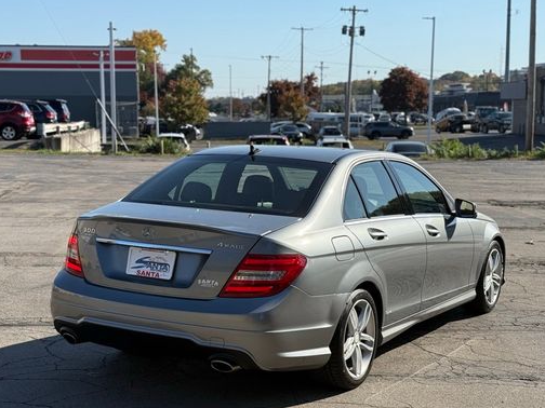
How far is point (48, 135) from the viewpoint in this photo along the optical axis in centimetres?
3734

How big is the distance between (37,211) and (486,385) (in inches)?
428

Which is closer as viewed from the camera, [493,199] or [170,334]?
[170,334]

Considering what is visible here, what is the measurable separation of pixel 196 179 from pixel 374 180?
1.36 meters

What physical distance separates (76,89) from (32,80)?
3472 mm

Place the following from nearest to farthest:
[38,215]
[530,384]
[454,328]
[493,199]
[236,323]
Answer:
[236,323], [530,384], [454,328], [38,215], [493,199]

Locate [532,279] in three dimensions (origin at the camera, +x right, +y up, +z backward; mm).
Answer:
(3029, -876, -9611)

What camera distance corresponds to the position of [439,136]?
7793 centimetres

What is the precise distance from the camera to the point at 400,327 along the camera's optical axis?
20.2 ft

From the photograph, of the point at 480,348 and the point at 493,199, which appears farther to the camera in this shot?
the point at 493,199

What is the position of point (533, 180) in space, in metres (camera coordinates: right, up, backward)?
(7.49, 0.66, -23.72)

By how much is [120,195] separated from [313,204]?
12.4 m

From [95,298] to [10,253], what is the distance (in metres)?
5.93

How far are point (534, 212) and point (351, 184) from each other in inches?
448

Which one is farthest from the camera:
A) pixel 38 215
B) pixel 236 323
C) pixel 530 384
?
pixel 38 215

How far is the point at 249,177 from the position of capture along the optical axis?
589 centimetres

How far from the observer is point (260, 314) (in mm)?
4825

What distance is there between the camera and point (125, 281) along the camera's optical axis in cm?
518

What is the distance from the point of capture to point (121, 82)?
66.4 m

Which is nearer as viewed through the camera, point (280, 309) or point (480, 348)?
point (280, 309)

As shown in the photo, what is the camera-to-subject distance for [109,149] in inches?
1494

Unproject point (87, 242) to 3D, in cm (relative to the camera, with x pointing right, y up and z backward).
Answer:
(-124, -26, -543)

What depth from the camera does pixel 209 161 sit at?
6.24m
